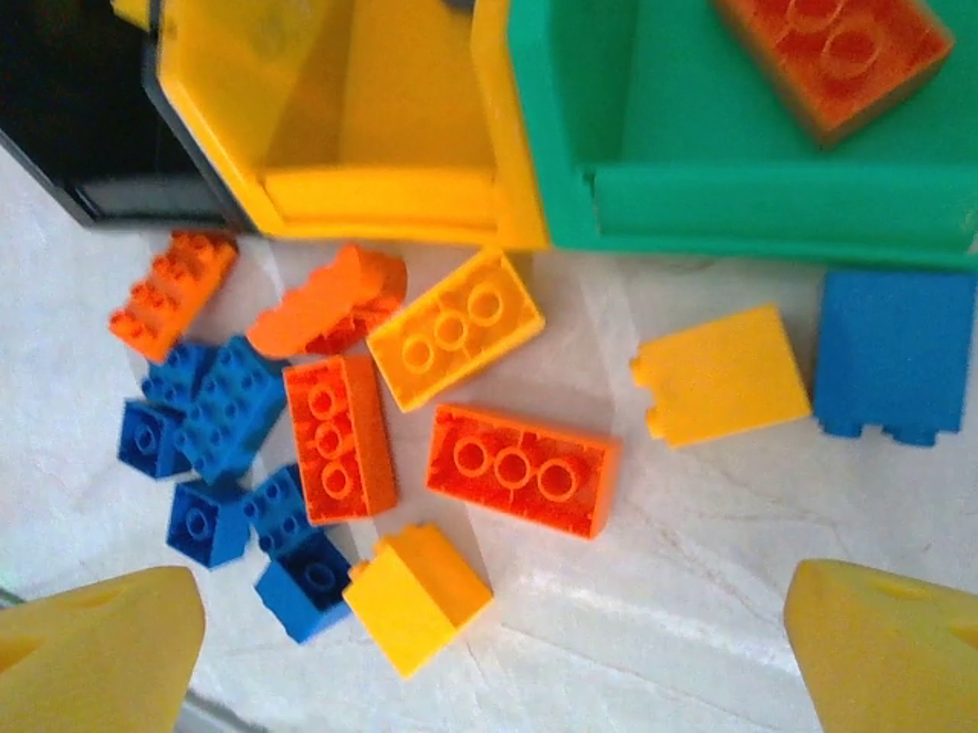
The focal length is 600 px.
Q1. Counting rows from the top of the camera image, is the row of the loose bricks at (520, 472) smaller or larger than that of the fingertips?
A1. smaller

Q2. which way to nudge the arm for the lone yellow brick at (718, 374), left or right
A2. right

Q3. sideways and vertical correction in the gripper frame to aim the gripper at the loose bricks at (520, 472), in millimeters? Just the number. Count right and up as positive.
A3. (11, -52)

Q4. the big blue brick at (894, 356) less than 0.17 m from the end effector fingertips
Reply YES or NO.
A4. YES

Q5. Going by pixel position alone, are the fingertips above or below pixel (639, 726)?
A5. above

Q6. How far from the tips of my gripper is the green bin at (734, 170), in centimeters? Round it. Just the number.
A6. 12

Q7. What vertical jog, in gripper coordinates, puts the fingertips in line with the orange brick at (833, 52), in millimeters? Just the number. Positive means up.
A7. 78

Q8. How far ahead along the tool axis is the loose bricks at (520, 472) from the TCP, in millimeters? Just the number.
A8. 104

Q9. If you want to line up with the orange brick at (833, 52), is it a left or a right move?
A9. right

